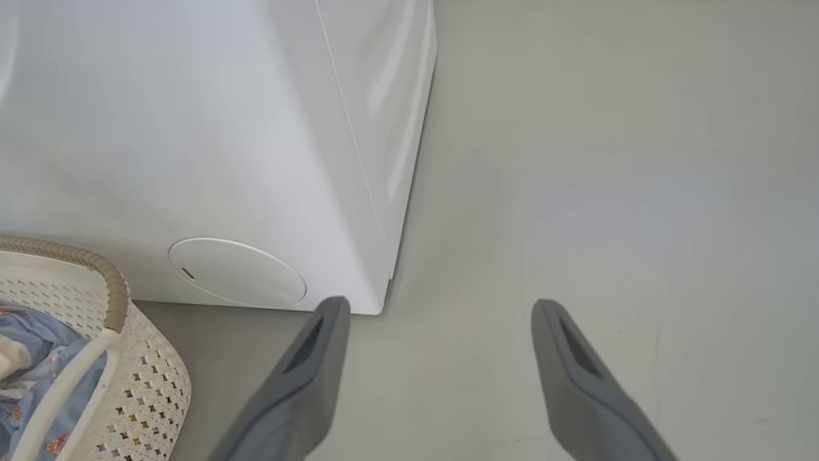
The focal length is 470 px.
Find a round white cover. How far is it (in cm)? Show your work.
Pixel: (237, 273)
Edges: (168, 257), (307, 290)
Apparent size = √((307 − 168)² + (290 − 257)²) = 143 px
Physical size ≈ 10.4 cm
Depth = focal length × physical size ÷ apparent size = 470 × 10.4 ÷ 143 = 34.2 cm
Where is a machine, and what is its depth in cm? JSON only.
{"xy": [154, 87], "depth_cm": 21.1}
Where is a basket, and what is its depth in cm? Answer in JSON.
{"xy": [126, 453], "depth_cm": 29.1}
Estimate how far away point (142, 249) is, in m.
0.337
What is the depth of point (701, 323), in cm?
36.8
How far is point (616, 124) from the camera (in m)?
0.521
